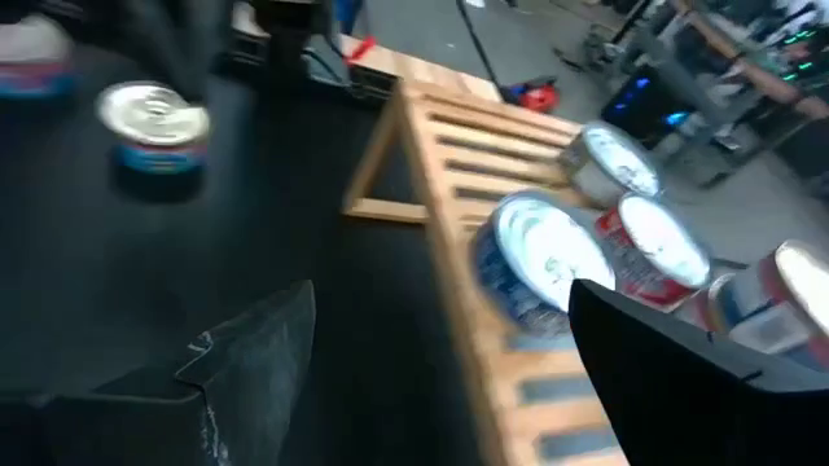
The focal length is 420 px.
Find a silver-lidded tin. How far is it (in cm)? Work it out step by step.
Location: (612, 170)
Opposite edges: (574, 139), (645, 196)
Size in pixels = √((645 - 574)² + (196 - 139)²) = 91 px
Actual size ≈ 7.3 cm
Distance = focal length × actual size / size in pixels = 420 × 7.3 / 91 = 33.7 cm
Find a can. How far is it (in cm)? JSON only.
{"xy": [536, 245], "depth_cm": 23.8}
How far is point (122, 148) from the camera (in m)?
0.367
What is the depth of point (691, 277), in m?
0.281
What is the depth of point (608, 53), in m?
3.490
